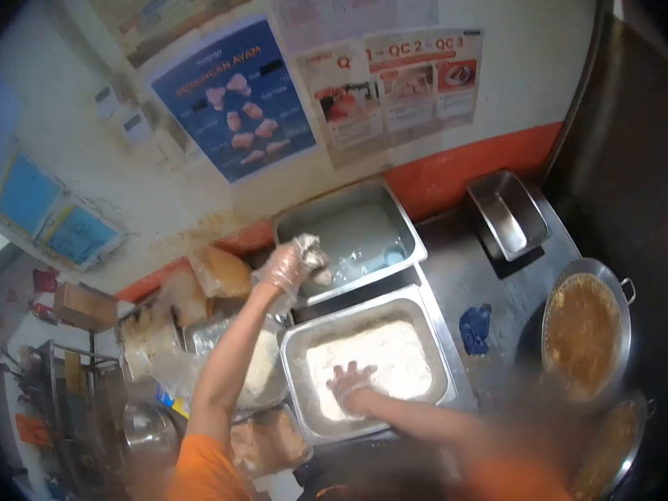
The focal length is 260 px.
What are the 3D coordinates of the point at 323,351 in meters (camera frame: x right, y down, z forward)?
(-0.026, 0.258, 0.624)

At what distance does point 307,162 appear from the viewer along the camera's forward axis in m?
0.552

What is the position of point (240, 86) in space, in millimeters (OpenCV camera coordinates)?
(-154, -272, 340)

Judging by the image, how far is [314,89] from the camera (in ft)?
1.304

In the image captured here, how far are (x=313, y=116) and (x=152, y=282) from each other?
26.94 inches

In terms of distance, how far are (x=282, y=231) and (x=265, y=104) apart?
0.361 m

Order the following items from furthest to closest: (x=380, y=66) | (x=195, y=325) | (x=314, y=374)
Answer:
1. (x=195, y=325)
2. (x=314, y=374)
3. (x=380, y=66)

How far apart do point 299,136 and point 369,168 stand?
0.723 feet

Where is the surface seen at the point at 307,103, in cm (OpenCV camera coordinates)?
(-4.9, -27.2, 41.7)

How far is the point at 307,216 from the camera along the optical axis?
686mm

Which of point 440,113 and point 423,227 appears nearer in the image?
point 440,113

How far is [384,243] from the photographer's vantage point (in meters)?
0.674

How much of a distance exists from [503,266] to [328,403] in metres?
0.749

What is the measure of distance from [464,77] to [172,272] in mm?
933

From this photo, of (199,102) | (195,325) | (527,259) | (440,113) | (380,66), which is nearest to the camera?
(199,102)

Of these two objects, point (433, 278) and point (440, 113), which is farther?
point (433, 278)

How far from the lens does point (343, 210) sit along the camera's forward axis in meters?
0.686

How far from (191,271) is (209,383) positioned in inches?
16.62

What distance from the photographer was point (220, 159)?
0.456 m

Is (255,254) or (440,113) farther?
(255,254)

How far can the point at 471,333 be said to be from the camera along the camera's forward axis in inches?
27.51

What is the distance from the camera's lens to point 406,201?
0.780 metres

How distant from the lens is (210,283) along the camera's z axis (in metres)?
0.585
